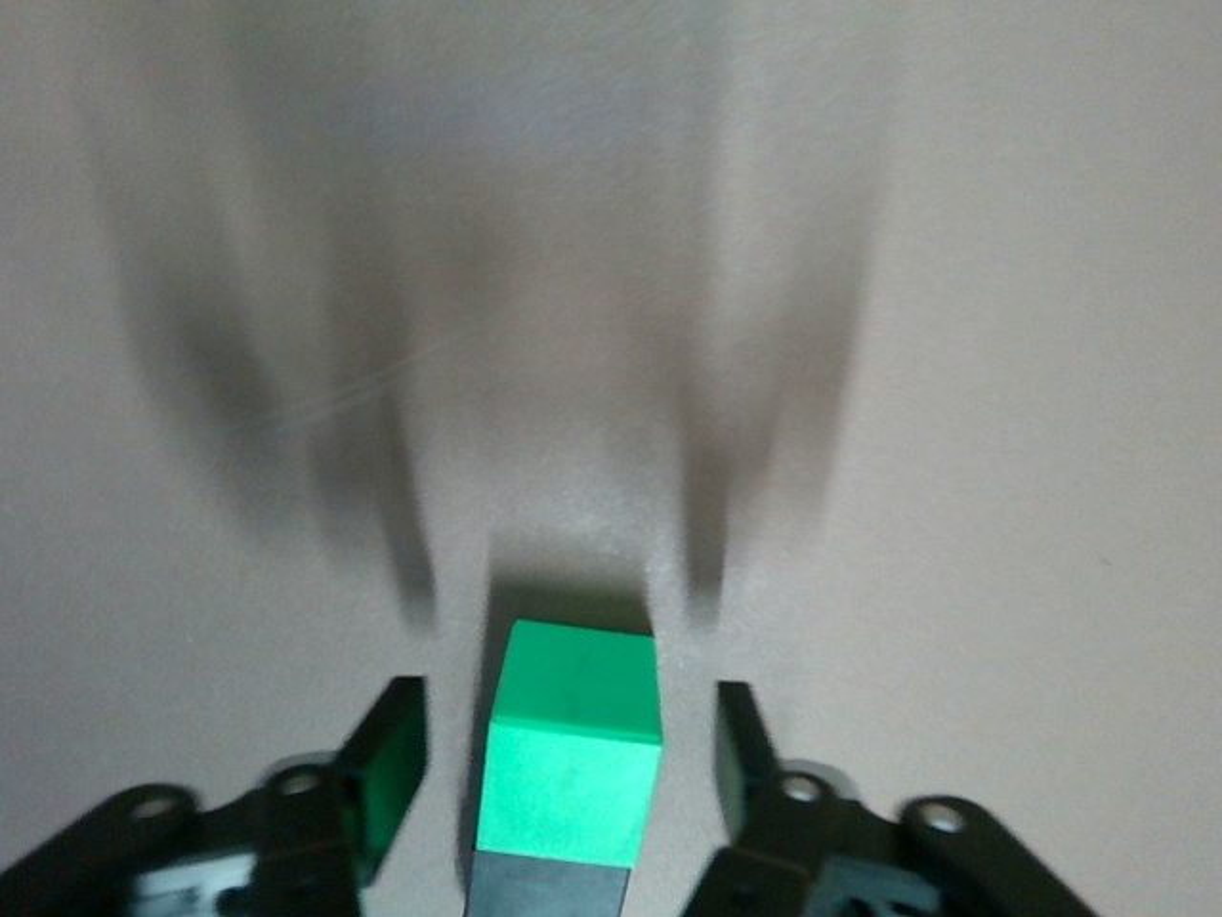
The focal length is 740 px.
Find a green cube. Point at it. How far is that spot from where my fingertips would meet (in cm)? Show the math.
Where the fingertips would meet: at (570, 746), depth ≈ 16.4 cm
Green cube: at (575, 734), depth ≈ 14.4 cm
Forward = object depth - fingertip depth = 14.4 - 16.4 = -2.0 cm
Right of the fingertips ≈ 0.2 cm
Down from the fingertips ≈ -1.0 cm
Distance = sqrt(forward^2 + right^2 + down^2) = sqrt((-2.0)^2 + 0.2^2 + (-1.0)^2) = 2.2 cm
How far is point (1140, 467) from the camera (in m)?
0.161
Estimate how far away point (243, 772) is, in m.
0.199
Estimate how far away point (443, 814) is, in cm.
20.5
